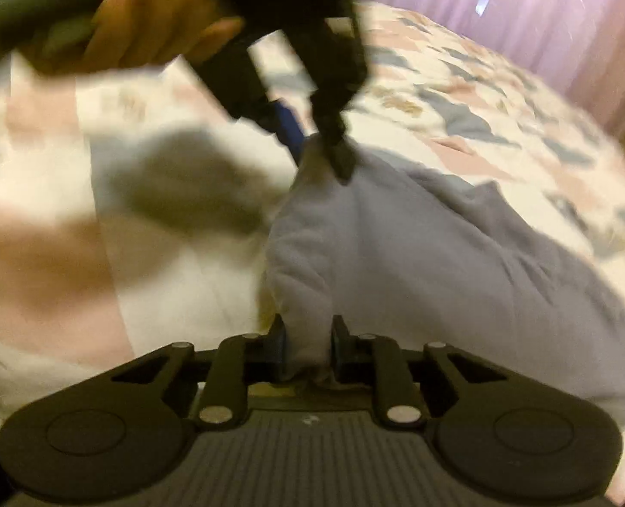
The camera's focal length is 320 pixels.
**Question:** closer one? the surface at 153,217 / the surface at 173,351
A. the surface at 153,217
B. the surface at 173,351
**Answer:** B. the surface at 173,351

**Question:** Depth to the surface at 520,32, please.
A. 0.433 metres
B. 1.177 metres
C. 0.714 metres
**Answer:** B. 1.177 metres

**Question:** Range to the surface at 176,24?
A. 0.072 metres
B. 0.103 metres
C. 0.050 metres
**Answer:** B. 0.103 metres

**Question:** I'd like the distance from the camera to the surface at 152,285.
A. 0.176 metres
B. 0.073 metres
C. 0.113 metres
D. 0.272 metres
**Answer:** A. 0.176 metres

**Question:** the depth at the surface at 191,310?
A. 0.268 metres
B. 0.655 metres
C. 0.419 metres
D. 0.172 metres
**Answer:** D. 0.172 metres

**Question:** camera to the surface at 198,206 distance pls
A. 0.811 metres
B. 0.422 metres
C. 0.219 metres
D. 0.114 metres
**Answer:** C. 0.219 metres

